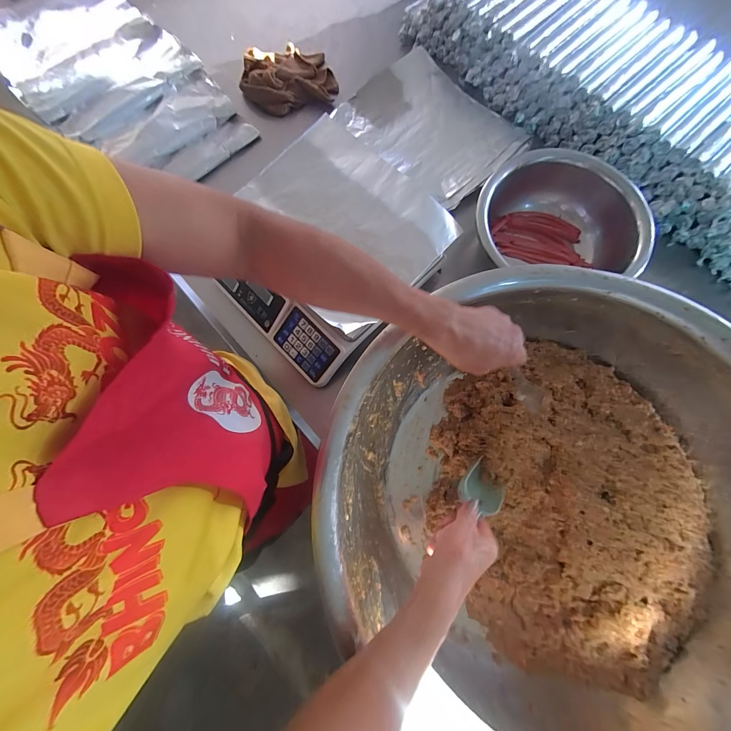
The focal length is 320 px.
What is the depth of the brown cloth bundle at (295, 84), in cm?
73.5
